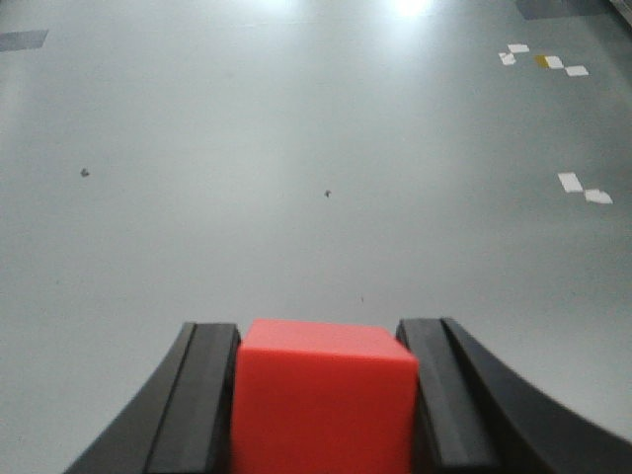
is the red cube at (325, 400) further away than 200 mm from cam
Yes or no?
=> No.
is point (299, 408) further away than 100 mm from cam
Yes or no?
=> No.
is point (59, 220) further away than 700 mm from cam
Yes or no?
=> Yes.
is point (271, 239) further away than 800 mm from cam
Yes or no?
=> Yes.
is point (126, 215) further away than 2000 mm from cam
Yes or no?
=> No.
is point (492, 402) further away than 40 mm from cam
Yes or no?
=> Yes.
